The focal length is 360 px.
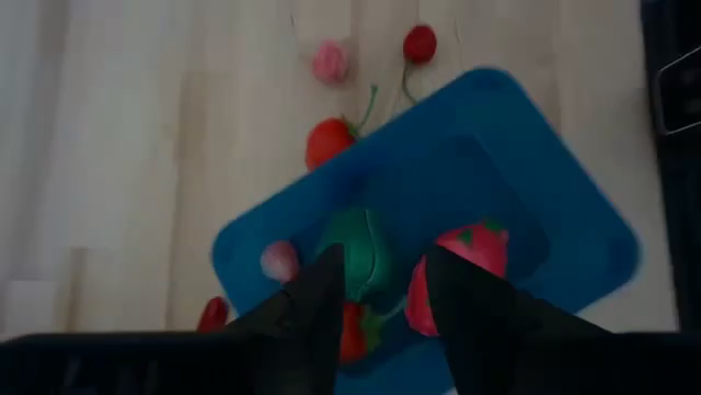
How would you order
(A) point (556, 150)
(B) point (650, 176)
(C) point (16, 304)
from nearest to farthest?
1. (A) point (556, 150)
2. (B) point (650, 176)
3. (C) point (16, 304)

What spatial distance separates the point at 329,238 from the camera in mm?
214

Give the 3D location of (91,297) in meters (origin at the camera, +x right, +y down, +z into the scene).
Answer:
(-0.197, 0.073, 0.265)

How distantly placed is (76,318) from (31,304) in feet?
0.133

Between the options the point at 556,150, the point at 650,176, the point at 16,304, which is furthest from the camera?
the point at 16,304

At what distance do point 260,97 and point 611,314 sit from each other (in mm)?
282

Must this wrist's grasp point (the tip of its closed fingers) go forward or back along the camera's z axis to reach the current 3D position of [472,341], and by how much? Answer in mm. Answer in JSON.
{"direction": "back", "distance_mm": 35}

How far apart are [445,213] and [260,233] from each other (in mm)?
122

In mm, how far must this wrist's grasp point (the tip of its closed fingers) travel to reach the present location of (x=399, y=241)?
133

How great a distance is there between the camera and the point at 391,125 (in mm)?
199

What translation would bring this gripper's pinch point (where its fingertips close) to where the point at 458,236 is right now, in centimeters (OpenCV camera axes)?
(4.9, 0.1, 9.0)

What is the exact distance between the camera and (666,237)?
223mm

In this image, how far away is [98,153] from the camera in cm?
28.1

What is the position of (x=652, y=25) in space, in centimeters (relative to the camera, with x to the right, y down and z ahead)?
(20.4, -12.0, 24.0)

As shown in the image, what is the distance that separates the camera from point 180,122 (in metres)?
0.276

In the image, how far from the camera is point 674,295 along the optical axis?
21.8 centimetres

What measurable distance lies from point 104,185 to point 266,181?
0.133 m

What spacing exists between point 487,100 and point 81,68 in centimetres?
32.5

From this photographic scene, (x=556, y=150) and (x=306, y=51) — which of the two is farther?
(x=306, y=51)

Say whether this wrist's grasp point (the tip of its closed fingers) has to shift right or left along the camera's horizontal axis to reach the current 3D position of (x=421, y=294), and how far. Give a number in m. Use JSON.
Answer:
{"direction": "right", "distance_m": 0.028}

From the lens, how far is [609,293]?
0.164 meters

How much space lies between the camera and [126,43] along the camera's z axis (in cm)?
29.5

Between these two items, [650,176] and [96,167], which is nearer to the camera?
[650,176]

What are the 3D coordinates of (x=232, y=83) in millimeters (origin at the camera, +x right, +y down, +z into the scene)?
(-94, -91, 275)

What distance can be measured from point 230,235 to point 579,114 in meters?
0.238

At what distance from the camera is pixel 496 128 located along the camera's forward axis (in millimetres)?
223

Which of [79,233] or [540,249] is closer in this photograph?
[540,249]
